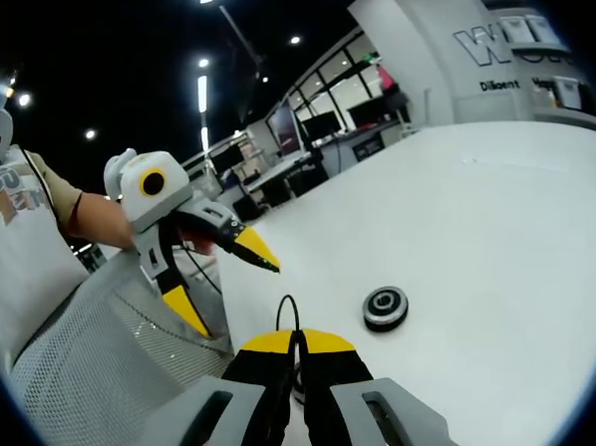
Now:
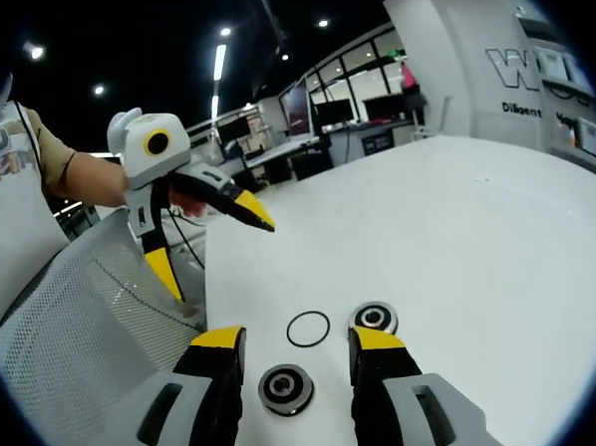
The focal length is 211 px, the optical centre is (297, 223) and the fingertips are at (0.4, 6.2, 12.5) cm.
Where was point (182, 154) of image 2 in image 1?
[181, 191]
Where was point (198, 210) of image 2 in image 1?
[206, 248]
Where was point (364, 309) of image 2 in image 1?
[375, 294]
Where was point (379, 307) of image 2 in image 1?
[388, 291]
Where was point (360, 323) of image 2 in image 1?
[372, 307]
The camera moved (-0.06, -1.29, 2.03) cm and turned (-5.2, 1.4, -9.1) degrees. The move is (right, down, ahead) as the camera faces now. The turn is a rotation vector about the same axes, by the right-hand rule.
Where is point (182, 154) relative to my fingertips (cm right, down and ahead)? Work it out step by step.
Match in image 1: (181, 191)
Lens distortion: too large to triangulate
Estimated depth ~ 19.3 cm
Right of the camera ~ -12.2 cm
Down from the camera ~ -7.3 cm
From the fingertips = (right, down, depth) - fingertips = (-12.2, -7.3, 19.3) - (0.4, 6.2, 12.5) = (-12.6, -13.5, 6.8) cm
Between the fingers? no
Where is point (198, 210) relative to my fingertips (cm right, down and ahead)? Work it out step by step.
Match in image 1: (206, 248)
Lens distortion: too large to triangulate
Estimated depth ~ 23.3 cm
Right of the camera ~ -11.8 cm
Down from the camera ~ -1.5 cm
From the fingertips = (right, down, depth) - fingertips = (-11.8, -1.5, 23.3) - (0.4, 6.2, 12.5) = (-12.2, -7.7, 10.8) cm
Between the fingers? no
